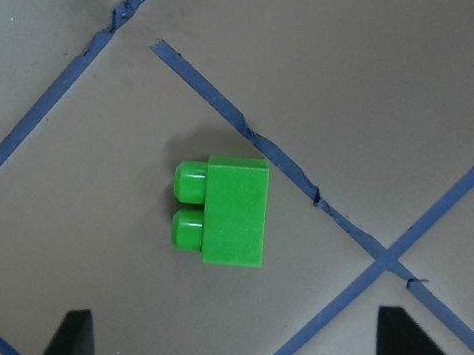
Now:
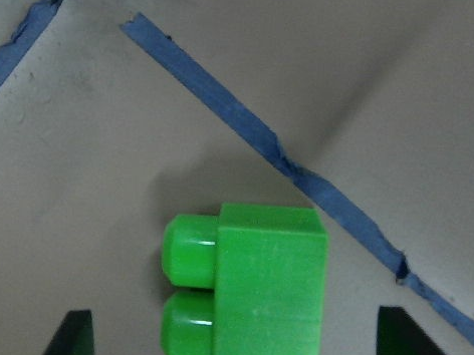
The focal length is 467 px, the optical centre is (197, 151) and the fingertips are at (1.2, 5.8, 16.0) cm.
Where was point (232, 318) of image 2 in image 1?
[214, 219]
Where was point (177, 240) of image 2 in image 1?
[183, 174]
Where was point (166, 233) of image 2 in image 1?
[176, 171]
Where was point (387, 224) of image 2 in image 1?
[308, 170]
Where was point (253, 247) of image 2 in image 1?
[227, 177]
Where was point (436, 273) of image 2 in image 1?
[337, 199]
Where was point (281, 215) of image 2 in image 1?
[244, 161]
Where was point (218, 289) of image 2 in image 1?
[206, 202]
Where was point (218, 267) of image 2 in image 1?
[206, 189]
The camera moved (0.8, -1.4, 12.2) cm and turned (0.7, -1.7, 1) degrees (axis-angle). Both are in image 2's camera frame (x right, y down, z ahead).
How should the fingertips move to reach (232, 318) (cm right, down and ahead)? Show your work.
Match in image 1: (214, 219)
Lens distortion: small
Corrected for the turn = (214, 219) rotated by (-0.7, 1.7, -1) degrees = (229, 225)
Disparity in y = 225 - 318 = -93 px
Pixels from centre = 225 - 151 = 74 px
Depth = (focal length * move down - pixels from centre * move ahead) / disparity = (467 * (-1.4) - 74 * 12.2) / (-93) = (-653.8 - 902.8) / (-93) = -1556.6 / (-93) = 16.7 cm
Right of the camera = (x - centre x) * depth / focal length = (232 - 197) * 16.7 / 467 = 1.3 cm
Down from the camera = (y - centre y) * depth / focal length = (318 - 151) * 16.7 / 467 = 6.0 cm
Offset = (right, down, depth) - fingertips = (1.3, 6.0, 16.7) - (1.2, 5.8, 16.0) = (0.1, 0.2, 0.7) cm
Between the fingers? maybe
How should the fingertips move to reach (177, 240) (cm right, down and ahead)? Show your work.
Match in image 1: (183, 174)
Lens distortion: small
Corrected for the turn = (183, 174) rotated by (-0.7, 1.7, -1) degrees = (197, 180)
Disparity in y = 180 - 240 = -60 px
Pixels from centre = 180 - 151 = 29 px
Depth = (focal length * move down - pixels from centre * move ahead) / disparity = (467 * (-1.4) - 29 * 12.2) / (-60) = (-653.8 - 353.8) / (-60) = -1007.6 / (-60) = 16.8 cm
Right of the camera = (x - centre x) * depth / focal length = (177 - 197) * 16.8 / 467 = -0.7 cm
Down from the camera = (y - centre y) * depth / focal length = (240 - 151) * 16.8 / 467 = 3.2 cm
Offset = (right, down, depth) - fingertips = (-0.7, 3.2, 16.8) - (1.2, 5.8, 16.0) = (-1.9, -2.6, 0.8) cm
Between the fingers? no
